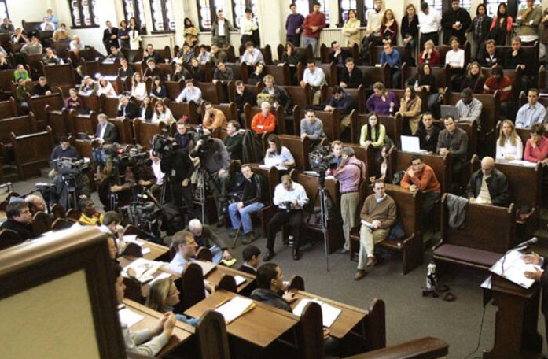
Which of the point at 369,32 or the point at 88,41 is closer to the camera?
the point at 369,32

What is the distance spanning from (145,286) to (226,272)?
2.15 ft

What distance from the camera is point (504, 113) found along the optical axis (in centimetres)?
760

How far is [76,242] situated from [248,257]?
3757 millimetres

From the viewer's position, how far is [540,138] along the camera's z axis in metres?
6.11

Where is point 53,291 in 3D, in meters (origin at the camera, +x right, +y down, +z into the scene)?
(-0.40, 0.20, 1.06)

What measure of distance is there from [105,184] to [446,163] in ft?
14.1

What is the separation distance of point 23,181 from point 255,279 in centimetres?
714

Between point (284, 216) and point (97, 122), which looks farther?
point (97, 122)

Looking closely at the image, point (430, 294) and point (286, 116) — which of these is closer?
point (430, 294)

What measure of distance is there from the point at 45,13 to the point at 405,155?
14.3m

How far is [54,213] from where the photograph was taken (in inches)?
242

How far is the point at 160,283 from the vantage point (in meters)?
3.71

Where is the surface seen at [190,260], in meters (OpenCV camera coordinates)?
(-0.68, 0.67, 4.77)

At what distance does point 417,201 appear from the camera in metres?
5.84

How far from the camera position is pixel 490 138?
23.7 ft

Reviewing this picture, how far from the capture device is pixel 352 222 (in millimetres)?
6276

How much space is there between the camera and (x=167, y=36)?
1425cm

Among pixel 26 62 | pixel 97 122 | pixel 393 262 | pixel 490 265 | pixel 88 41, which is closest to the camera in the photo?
pixel 490 265

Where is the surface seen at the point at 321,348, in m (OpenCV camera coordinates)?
(0.29, 1.01, 3.46)

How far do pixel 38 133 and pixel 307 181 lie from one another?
5.87 meters

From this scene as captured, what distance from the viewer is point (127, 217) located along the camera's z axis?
7.17m

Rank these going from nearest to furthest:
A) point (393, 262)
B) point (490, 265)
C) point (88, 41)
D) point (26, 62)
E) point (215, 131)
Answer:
point (490, 265)
point (393, 262)
point (215, 131)
point (26, 62)
point (88, 41)
